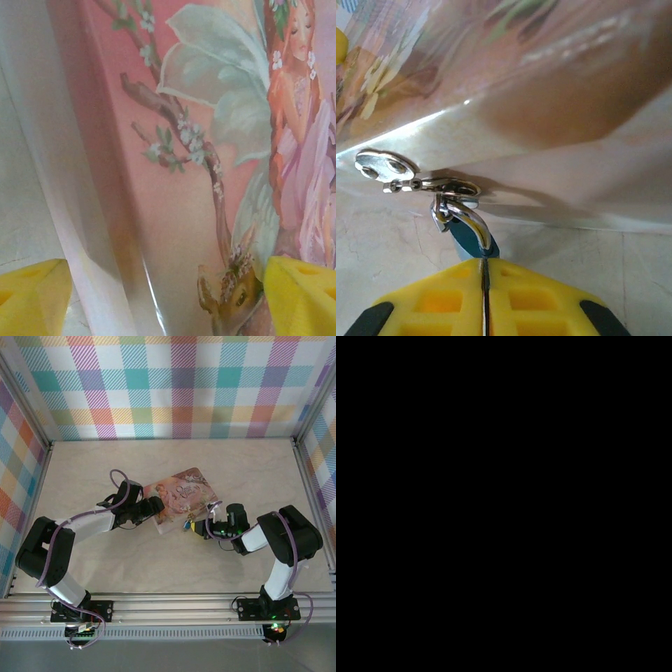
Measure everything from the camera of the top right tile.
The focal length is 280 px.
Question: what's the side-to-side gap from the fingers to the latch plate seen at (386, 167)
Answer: 2.4 cm left

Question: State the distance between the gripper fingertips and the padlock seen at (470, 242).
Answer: 1.2 cm

